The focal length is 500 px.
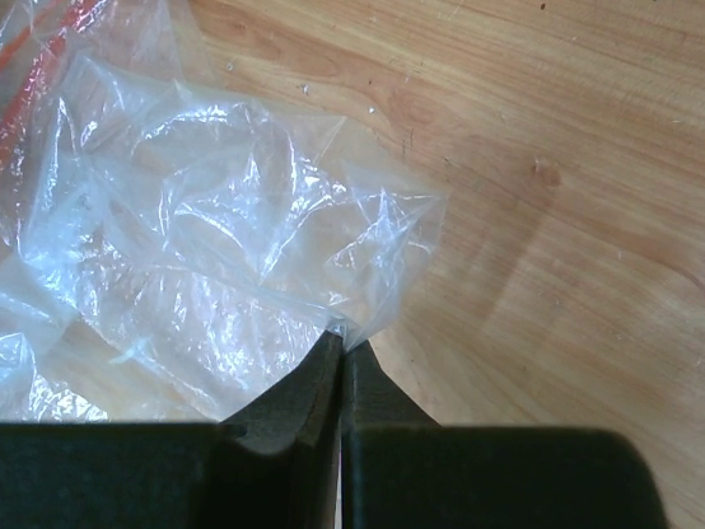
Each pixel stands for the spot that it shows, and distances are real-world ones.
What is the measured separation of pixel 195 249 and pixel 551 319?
140 mm

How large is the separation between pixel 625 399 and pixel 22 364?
0.927 feet

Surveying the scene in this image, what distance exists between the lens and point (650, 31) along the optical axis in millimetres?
132

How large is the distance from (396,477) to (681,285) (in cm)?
13.2

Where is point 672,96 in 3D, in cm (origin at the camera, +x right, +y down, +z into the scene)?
(8.6, -4.5, 13.1)

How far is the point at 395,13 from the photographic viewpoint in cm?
16.8

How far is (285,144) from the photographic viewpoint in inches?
7.39

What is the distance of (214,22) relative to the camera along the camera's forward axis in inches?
8.16

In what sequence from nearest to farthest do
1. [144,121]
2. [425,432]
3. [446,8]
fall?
[425,432] < [446,8] < [144,121]

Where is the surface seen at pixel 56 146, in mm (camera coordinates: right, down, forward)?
(-145, -58, 246)

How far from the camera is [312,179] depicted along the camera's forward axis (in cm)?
18.2

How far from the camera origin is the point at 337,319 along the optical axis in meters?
0.178

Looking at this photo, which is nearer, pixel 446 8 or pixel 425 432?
pixel 425 432

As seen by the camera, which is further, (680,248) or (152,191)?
(152,191)

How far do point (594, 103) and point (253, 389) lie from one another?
0.156 m

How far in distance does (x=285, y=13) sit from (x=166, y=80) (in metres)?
0.062

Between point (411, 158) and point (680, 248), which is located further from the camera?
point (411, 158)

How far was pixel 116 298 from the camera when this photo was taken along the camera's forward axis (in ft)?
0.752

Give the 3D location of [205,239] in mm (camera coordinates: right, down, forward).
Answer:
(-59, -10, 202)

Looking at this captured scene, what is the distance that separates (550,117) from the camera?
5.74 inches

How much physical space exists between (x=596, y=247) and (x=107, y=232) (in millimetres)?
204

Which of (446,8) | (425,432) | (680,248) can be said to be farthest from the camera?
(446,8)

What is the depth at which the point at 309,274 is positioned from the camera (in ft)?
0.604
